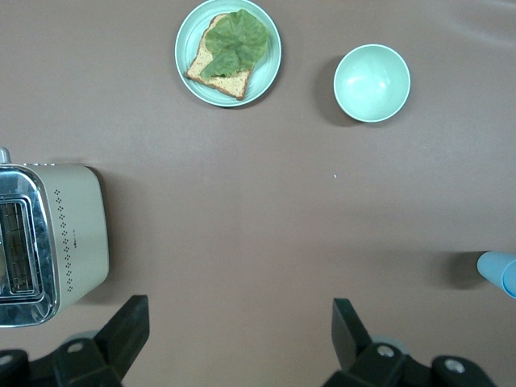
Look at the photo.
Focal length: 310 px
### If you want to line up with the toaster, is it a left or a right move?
left

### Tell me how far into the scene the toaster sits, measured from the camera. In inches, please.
19 inches

